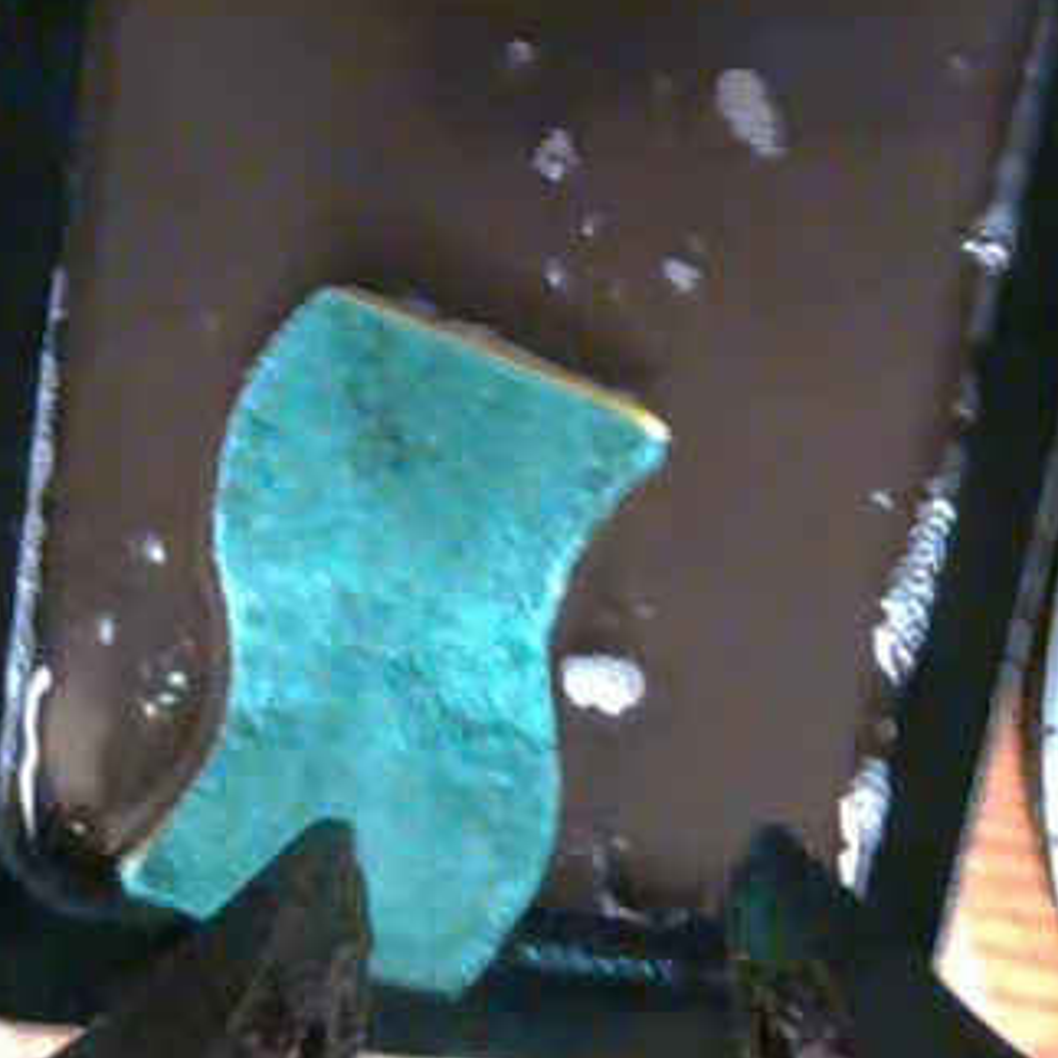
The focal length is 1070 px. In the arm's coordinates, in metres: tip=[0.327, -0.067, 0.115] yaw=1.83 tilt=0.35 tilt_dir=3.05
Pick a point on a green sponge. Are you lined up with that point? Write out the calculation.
Green sponge: at (427, 463)
Going straight down, the gripper lands at: (479, 625)
Gap right in the image ≈ -0.009 m
Gap up in the image ≈ 0.029 m
Image right, in the arm's axes = (cos(yaw), sin(yaw)) = (cos(1.83), sin(1.83)) = (-0.256, 0.967)
Image up, in the arm's axes = (-sin(yaw), cos(yaw)) = (-0.967, -0.256)
Move = gap right × image right + gap up × image up = -0.009 × (-0.256, 0.967) + 0.029 × (-0.967, -0.256) = (-0.026, -0.016) m
New position = tip + move = (0.327, -0.067) + (-0.026, -0.016) = (0.301, -0.083) m
Length of the move = √((-0.026)² + (-0.016)²) = 0.031 m
Lined up (within 0.02 m)? 0.031 ≥ 0.02, so no
